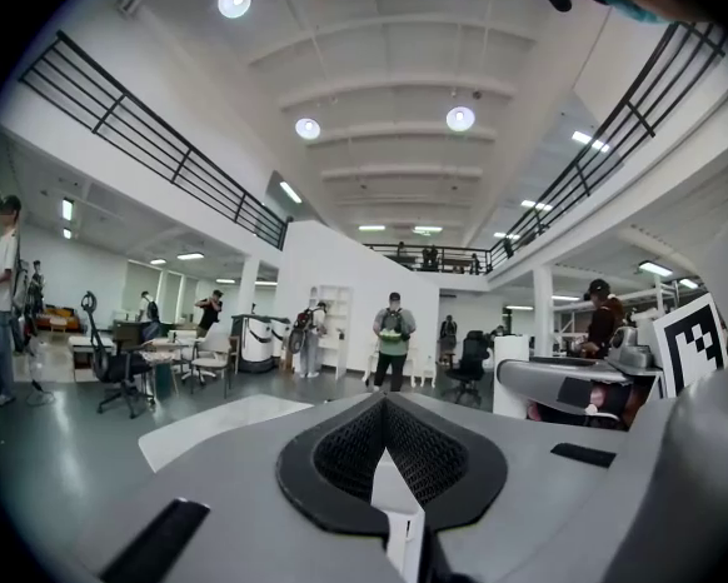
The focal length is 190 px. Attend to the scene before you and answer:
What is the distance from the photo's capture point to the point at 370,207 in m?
7.159

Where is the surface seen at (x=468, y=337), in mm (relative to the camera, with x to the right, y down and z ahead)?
(1801, 785, 2931)

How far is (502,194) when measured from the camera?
4023 mm

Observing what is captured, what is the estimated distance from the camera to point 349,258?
13.649ft

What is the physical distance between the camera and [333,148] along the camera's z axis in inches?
191.44

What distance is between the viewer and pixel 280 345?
11.945 ft

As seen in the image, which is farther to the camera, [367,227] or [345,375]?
[367,227]

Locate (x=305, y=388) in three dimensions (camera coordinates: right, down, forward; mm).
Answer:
(-927, 1501, 2706)

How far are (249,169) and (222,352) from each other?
12.383 ft

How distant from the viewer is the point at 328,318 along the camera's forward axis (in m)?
4.002

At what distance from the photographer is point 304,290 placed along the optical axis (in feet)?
13.783

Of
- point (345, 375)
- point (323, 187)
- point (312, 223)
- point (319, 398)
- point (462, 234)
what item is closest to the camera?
point (319, 398)

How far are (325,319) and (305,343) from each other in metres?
0.743

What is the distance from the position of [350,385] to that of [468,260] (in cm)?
460.0

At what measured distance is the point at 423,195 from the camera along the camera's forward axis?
20.251 ft

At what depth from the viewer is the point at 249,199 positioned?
12.093ft

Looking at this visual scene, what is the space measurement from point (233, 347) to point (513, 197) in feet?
27.194

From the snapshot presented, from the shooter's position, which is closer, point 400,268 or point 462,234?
point 400,268

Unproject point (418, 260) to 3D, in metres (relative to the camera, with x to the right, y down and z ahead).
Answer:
(1.703, -0.979, 5.775)

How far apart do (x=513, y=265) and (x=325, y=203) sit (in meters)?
6.152

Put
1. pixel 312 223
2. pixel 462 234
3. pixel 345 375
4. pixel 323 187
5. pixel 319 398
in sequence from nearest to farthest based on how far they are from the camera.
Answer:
pixel 319 398
pixel 345 375
pixel 312 223
pixel 323 187
pixel 462 234

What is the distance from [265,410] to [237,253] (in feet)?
13.094
